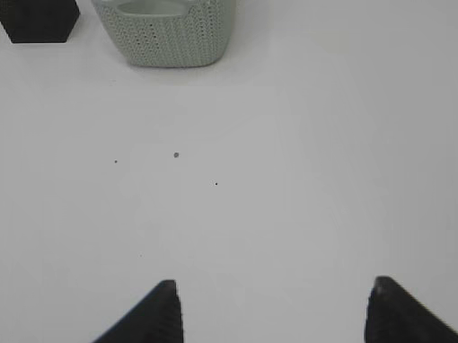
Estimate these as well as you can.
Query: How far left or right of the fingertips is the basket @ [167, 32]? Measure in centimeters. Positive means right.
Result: -10.6
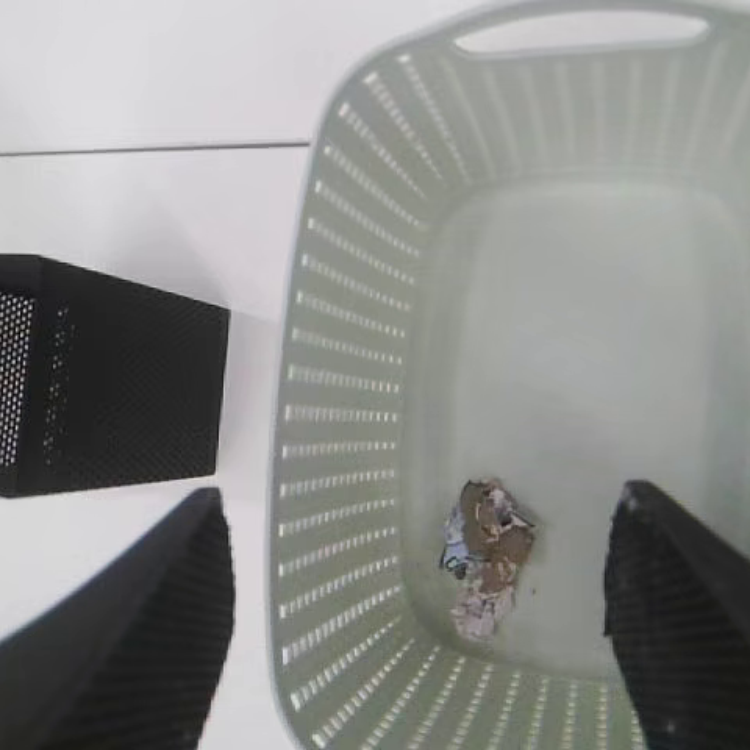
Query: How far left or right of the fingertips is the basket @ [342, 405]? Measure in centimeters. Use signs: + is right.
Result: -2.2
